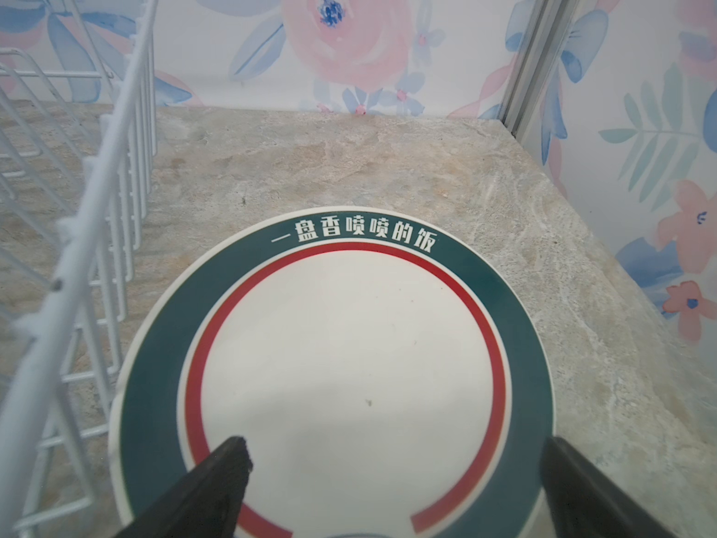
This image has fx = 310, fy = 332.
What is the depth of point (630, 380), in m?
0.196
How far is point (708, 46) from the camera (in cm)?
24.2
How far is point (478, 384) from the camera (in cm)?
14.7
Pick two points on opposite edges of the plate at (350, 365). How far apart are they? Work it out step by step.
Real size ≈ 17.9 cm
Edge pixels: (119, 380), (550, 380)
Apparent size = 550 − 119 = 431 px
